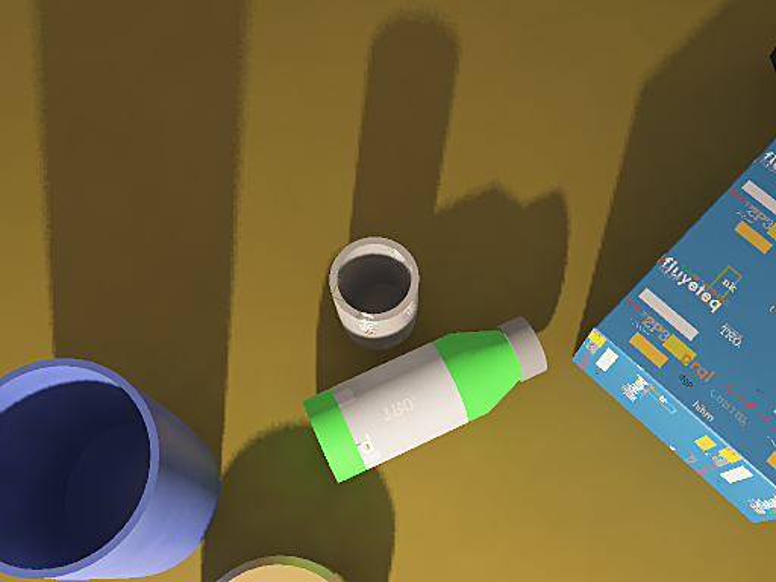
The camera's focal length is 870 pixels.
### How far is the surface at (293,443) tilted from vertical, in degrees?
90 degrees

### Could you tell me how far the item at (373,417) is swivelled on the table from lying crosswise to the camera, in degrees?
25 degrees

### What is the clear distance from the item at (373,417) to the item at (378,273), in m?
0.011 m

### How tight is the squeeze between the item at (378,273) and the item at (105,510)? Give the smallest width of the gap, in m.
0.090 m

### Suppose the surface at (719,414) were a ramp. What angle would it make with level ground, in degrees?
0 degrees

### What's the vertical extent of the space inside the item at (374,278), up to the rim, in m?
0.054 m

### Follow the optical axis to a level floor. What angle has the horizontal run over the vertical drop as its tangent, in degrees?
19 degrees

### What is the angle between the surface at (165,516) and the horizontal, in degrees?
90 degrees

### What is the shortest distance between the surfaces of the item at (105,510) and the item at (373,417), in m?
0.053 m

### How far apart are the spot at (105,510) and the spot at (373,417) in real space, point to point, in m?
0.146 m

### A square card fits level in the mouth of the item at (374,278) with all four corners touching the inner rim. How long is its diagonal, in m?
0.035 m

